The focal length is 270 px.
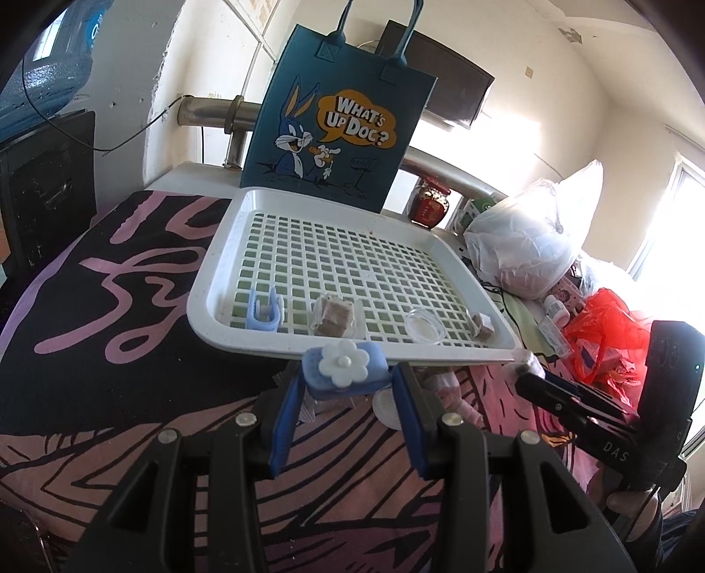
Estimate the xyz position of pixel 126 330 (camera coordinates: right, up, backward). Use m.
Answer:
(-0.160, -0.024, -0.145)

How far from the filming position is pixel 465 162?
4.983 ft

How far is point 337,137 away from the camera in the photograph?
394mm

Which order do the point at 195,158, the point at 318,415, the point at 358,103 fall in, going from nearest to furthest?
the point at 318,415, the point at 358,103, the point at 195,158

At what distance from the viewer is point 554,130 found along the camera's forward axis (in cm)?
135.4

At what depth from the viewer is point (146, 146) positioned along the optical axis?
0.951 ft

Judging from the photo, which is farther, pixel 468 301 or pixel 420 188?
pixel 420 188

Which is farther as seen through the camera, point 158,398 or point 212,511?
point 158,398

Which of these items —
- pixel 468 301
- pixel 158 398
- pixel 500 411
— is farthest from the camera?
pixel 468 301

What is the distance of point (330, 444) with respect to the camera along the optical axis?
0.497 feet

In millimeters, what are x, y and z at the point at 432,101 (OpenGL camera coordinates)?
(483, 1134, -1209)

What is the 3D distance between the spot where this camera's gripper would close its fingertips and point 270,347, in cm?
4.9

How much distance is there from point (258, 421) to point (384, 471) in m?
0.110

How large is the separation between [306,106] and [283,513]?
1.595 ft

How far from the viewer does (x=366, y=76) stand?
332 millimetres

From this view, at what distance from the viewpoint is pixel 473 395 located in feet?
0.735

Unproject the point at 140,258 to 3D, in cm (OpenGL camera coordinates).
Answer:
(-19.9, 3.8, -20.0)

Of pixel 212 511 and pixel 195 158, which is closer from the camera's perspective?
pixel 212 511

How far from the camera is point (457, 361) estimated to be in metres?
0.199

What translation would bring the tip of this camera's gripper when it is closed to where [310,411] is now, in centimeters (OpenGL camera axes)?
(-2.5, -4.0, -3.4)

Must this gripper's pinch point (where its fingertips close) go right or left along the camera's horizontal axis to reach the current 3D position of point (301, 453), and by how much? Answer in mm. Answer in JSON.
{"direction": "left", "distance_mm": 28}

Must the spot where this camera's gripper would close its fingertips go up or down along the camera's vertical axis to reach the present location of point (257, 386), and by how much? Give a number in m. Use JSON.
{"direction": "down", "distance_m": 0.023}

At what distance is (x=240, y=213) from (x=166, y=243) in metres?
0.088

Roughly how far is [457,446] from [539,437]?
0.029 metres

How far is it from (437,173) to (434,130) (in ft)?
3.796

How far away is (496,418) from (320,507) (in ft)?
0.590

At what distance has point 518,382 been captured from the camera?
162mm
